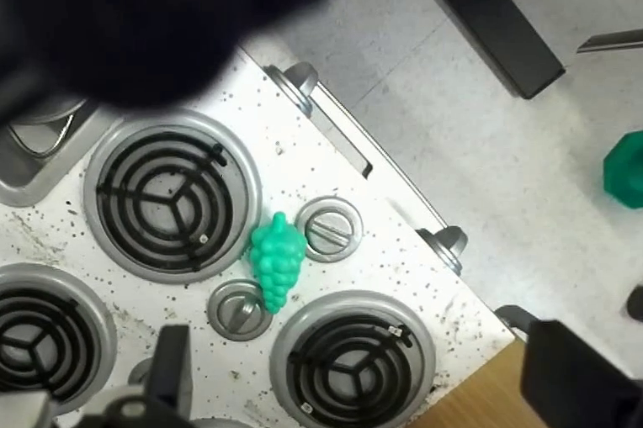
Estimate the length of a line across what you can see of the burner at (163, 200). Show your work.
Actual size: about 13.1 cm
Endpoints: (87, 213), (257, 185)
Size in pixels = sqrt((257 - 87)^2 + (213 - 185)^2) = 172 px
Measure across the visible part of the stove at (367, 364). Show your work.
Actual size: about 13.2 cm
Endpoints: (270, 364), (433, 364)
Size in pixels = 433 - 270 = 163 px
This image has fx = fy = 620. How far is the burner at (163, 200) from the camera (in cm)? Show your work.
Depth = focal length * actual size / size in pixels = 620 * 13.1 / 172 = 47.2 cm
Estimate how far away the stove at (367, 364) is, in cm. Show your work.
Depth = focal length * actual size / size in pixels = 620 * 13.2 / 163 = 50.2 cm
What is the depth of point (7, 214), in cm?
47.6
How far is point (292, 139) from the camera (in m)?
0.456
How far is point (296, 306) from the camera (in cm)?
49.3
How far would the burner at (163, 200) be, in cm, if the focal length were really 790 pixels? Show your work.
Depth = focal length * actual size / size in pixels = 790 * 13.1 / 172 = 60.2 cm
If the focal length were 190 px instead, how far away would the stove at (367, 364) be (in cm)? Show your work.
Depth = focal length * actual size / size in pixels = 190 * 13.2 / 163 = 15.4 cm
